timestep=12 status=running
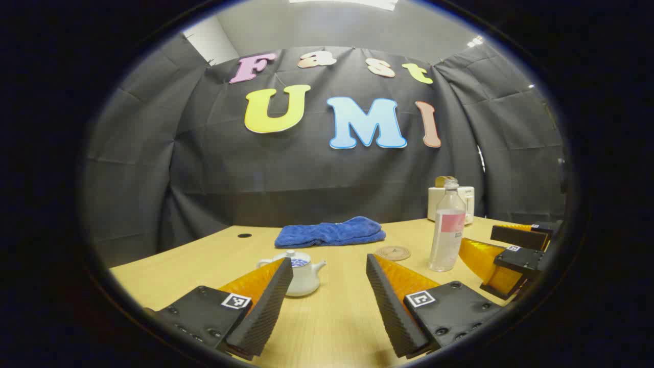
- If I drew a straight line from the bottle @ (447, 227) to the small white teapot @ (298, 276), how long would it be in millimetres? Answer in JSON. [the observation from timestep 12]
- {"result_mm": 275}
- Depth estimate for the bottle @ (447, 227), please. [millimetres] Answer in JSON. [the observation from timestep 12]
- {"result_mm": 234}
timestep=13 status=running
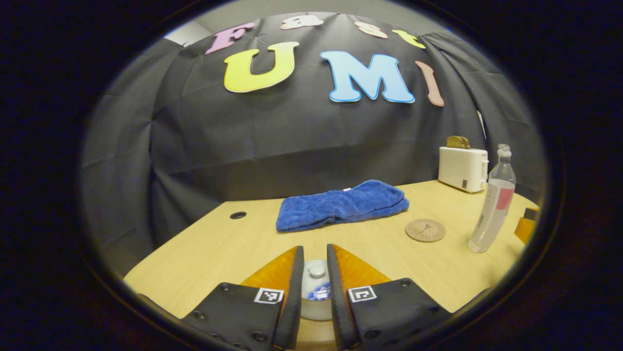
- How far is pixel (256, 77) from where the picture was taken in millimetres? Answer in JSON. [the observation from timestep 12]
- {"result_mm": 724}
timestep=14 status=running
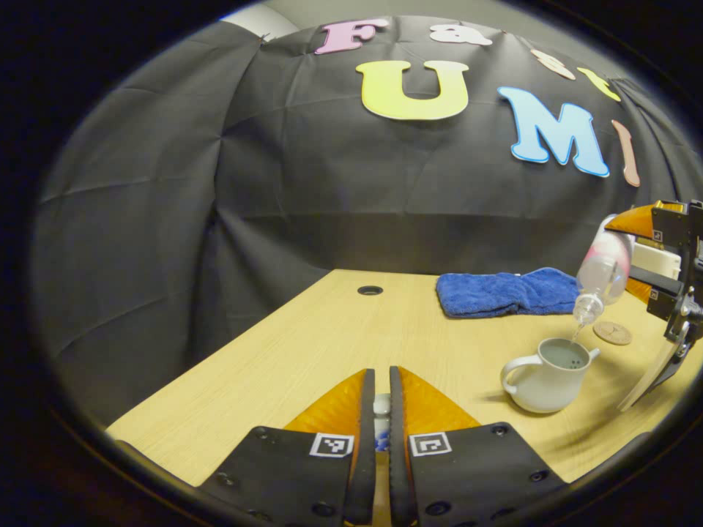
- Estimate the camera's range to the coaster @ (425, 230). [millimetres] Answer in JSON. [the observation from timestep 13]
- {"result_mm": 259}
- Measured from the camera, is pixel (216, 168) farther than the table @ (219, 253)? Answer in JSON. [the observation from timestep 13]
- {"result": true}
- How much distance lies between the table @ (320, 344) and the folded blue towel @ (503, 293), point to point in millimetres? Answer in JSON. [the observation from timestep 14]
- {"result_mm": 355}
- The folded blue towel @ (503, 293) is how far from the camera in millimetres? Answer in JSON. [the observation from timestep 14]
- {"result_mm": 386}
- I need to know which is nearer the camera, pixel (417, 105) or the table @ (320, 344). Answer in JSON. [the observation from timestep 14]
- {"result": "table @ (320, 344)"}
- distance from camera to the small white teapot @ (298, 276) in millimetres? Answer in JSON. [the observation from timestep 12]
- {"result_mm": 216}
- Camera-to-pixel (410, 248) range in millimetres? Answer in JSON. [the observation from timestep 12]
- {"result_mm": 391}
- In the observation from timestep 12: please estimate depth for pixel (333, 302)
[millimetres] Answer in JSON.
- {"result_mm": 197}
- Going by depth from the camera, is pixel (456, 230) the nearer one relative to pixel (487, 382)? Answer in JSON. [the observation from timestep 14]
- {"result": false}
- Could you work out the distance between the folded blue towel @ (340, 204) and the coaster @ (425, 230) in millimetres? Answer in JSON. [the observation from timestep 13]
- {"result_mm": 232}
